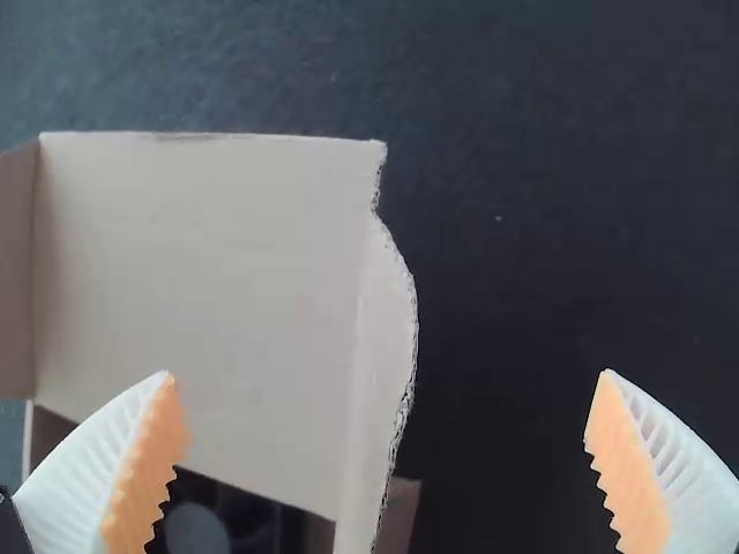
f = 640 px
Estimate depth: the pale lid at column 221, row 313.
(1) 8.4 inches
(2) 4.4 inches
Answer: 1
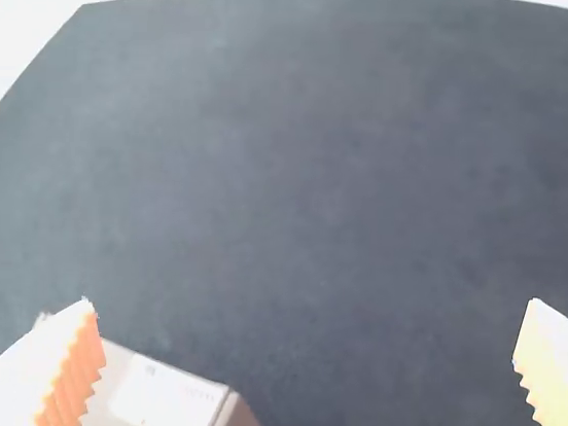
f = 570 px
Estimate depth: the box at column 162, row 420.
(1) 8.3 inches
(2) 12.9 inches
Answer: 2
